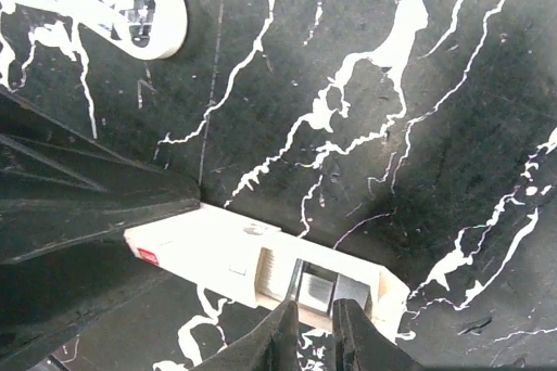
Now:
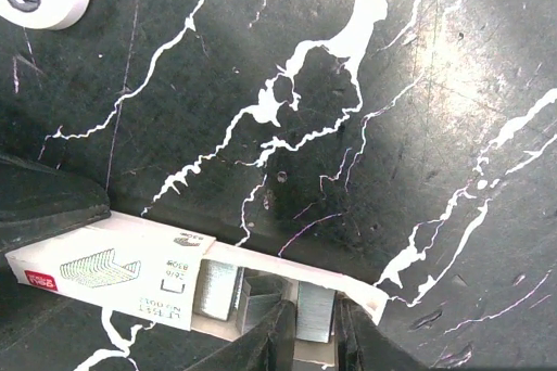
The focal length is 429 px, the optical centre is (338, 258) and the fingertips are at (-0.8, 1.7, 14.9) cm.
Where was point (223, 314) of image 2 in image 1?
[283, 296]
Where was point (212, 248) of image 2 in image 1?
[272, 238]
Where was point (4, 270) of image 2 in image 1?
[124, 246]
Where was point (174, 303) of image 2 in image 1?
[239, 283]
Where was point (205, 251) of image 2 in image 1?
[266, 240]
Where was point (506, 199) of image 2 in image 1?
out of view
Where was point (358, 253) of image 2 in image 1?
[405, 252]
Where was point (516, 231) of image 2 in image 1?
out of view
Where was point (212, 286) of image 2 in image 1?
[273, 270]
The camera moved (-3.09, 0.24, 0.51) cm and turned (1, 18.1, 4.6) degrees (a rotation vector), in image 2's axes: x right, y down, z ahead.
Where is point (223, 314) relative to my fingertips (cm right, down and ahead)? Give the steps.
Match in image 1: (283, 296)
Lens distortion: small
With the camera's turn undone = (283, 296) rotated by (-1, -18.1, -4.6) degrees = (138, 318)
Disparity in x = 138 - 223 = -85 px
Pixels from centre = 138 - 338 = -200 px
Depth = (focal length * move right - pixels from centre * move ahead) / disparity = (429 * (-3.09) - (-200) * 0.51) / (-85) = (-1325.61 - (-102)) / (-85) = -1223.61 / (-85) = 14.4 cm
Right of the camera = (x - centre x) * depth / focal length = (223 - 338) * 14.4 / 429 = -3.9 cm
Down from the camera = (y - centre y) * depth / focal length = (314 - 258) * 14.4 / 429 = 1.9 cm
From the fingertips = (right, down, depth) - fingertips = (-3.9, 1.9, 14.4) - (-0.8, 1.7, 14.9) = (-3.1, 0.2, -0.5) cm
If I closed now, would that point be between the fingertips? maybe
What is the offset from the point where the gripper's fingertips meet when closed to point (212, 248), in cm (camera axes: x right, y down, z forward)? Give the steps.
Match in image 1: (272, 238)
Lens distortion: small
With the camera's turn undone = (272, 238) rotated by (-1, -18.1, -4.6) degrees = (120, 256)
Disparity in x = 120 - 212 = -92 px
Pixels from centre = 120 - 338 = -218 px
Depth = (focal length * move right - pixels from centre * move ahead) / disparity = (429 * (-3.09) - (-218) * 0.51) / (-92) = (-1325.61 - (-111.18)) / (-92) = -1214.43 / (-92) = 13.2 cm
Right of the camera = (x - centre x) * depth / focal length = (212 - 338) * 13.2 / 429 = -3.9 cm
Down from the camera = (y - centre y) * depth / focal length = (248 - 258) * 13.2 / 429 = -0.3 cm
From the fingertips = (right, down, depth) - fingertips = (-3.9, -0.3, 13.2) - (-0.8, 1.7, 14.9) = (-3.1, -2.0, -1.7) cm
If I closed now, would that point be between the fingertips? no
